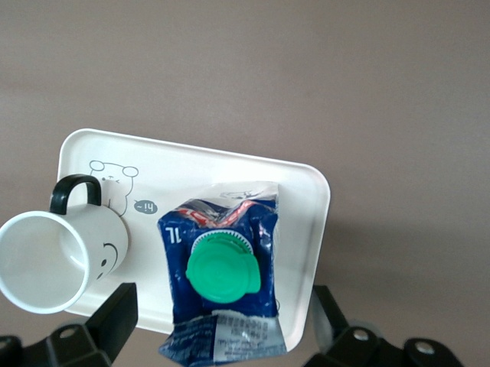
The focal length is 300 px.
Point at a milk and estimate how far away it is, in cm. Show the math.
Location: (222, 275)
Endpoints: (169, 276), (273, 271)
Span in pixels = sqrt((273 - 169)^2 + (276 - 271)^2) = 104 px
Physical span ≈ 5.1 cm
Distance = focal length * physical span / span in pixels = 300 * 5.1 / 104 = 14.7 cm
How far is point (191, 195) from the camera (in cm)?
33.8
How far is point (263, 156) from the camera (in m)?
0.329
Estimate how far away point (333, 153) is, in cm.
32.3
